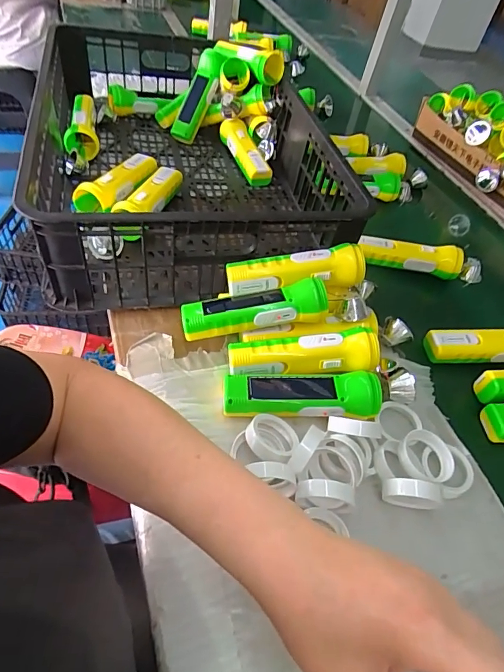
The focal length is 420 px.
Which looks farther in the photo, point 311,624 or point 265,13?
point 265,13

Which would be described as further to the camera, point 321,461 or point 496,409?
point 496,409

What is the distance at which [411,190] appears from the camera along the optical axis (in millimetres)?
720

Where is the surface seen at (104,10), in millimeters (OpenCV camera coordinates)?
(-307, -679, 879)

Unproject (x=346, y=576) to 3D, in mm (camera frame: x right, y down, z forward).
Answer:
(46, 117, 203)

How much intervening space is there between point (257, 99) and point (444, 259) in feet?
1.21

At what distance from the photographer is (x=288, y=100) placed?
0.63 metres

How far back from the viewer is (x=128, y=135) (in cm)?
69.6

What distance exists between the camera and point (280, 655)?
1.012ft

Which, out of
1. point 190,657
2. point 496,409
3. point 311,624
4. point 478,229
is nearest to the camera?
point 311,624

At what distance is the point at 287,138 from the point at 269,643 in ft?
2.19

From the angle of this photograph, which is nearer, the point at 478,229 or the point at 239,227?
the point at 239,227

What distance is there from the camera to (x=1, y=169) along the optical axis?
1.38 m

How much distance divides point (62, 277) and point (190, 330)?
0.15 meters

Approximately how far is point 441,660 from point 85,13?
3.875 feet

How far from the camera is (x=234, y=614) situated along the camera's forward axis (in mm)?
324

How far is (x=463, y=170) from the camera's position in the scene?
0.74 m

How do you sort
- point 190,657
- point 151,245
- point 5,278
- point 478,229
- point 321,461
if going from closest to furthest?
point 190,657 → point 321,461 → point 151,245 → point 478,229 → point 5,278

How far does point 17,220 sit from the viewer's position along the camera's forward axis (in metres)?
1.19

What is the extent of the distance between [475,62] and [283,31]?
120.4 centimetres

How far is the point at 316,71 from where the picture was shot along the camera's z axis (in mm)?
885

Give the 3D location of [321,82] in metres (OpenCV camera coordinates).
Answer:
(0.148, -0.543, 0.902)

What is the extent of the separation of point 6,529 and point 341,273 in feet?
1.29
